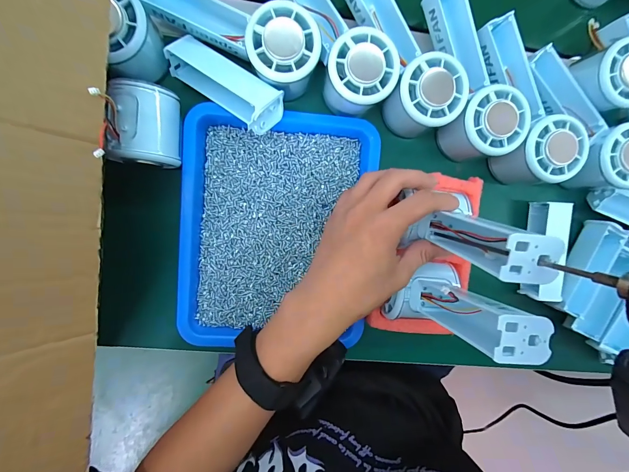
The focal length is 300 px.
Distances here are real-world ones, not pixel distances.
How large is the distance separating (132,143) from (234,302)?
0.522 ft

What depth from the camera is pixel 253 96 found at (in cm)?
23.5

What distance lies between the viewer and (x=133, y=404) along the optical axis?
0.37 meters

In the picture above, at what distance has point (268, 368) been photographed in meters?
0.22

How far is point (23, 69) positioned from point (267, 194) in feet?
0.58

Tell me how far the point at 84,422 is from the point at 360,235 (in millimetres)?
224

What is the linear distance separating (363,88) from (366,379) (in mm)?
307

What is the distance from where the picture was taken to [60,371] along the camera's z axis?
0.19 m

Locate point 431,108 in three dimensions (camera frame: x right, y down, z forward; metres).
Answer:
(0.095, -0.104, 0.245)

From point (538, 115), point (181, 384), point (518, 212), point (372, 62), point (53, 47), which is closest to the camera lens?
point (53, 47)

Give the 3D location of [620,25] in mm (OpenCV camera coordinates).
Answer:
(282, -194, 279)

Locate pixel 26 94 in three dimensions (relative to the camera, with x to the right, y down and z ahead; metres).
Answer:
(-0.152, -0.074, 0.158)

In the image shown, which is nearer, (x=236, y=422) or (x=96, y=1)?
(x=96, y=1)

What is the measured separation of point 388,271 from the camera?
21.1 centimetres

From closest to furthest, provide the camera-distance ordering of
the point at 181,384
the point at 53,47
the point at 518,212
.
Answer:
1. the point at 53,47
2. the point at 518,212
3. the point at 181,384

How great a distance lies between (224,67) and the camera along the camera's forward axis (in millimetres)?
249

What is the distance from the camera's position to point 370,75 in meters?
0.24

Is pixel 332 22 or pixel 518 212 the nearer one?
pixel 332 22

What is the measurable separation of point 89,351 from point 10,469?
6.9cm

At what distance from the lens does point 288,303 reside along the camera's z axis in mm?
234

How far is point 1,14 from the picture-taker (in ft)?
0.49

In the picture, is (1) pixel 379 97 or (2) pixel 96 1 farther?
(1) pixel 379 97

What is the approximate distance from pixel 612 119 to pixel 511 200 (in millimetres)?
144
